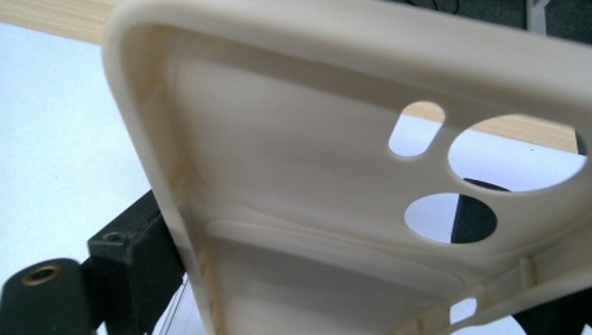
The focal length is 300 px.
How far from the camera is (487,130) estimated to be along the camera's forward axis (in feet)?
0.819

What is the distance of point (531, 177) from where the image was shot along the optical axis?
0.762 ft

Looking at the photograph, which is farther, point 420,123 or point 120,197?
point 420,123

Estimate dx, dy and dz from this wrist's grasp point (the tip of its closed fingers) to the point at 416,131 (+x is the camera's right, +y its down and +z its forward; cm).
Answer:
(9.1, -3.6, 13.7)

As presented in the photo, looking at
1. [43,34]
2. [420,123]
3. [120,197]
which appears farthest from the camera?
[43,34]

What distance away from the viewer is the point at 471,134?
247 mm

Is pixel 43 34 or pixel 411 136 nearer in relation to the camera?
pixel 411 136

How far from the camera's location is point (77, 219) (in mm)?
220

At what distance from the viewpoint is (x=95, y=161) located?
0.786 ft

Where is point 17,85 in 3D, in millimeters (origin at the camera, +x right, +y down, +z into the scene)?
(-251, -74, 272)

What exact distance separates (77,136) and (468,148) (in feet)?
1.049

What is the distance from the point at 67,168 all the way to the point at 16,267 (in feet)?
0.247

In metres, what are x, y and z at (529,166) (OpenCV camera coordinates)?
(0.183, 0.000, 0.236)

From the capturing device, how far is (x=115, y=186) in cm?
23.0

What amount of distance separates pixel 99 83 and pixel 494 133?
346 millimetres

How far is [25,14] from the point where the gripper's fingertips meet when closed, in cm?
38.8

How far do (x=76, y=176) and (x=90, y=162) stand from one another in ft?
0.047

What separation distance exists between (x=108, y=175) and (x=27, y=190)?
2.37 inches

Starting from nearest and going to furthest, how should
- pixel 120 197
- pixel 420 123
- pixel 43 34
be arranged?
pixel 120 197, pixel 420 123, pixel 43 34

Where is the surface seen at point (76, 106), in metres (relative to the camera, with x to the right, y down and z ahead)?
(-0.191, -0.053, 0.262)

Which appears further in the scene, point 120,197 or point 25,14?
point 25,14

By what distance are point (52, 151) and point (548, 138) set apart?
0.401 m

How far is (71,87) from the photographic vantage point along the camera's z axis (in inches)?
10.67

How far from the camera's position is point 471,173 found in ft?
0.767

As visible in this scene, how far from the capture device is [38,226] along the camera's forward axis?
218 mm

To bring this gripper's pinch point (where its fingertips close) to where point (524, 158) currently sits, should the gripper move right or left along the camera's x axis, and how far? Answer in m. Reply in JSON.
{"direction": "right", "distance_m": 0.172}
